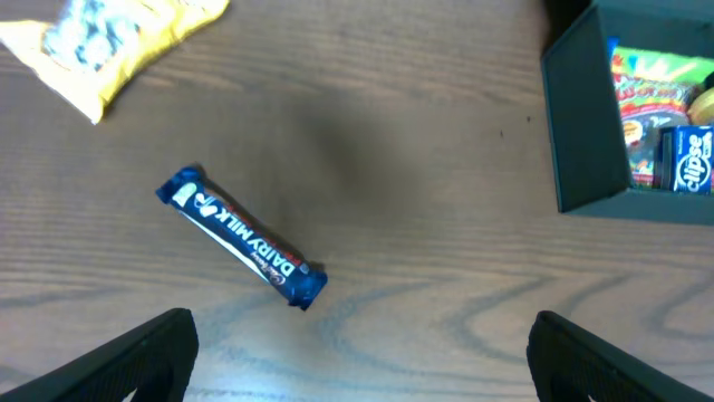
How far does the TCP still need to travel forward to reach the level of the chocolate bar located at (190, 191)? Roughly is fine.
about 18 cm
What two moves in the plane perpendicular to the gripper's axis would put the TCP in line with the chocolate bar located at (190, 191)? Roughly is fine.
left 13 cm, down 4 cm
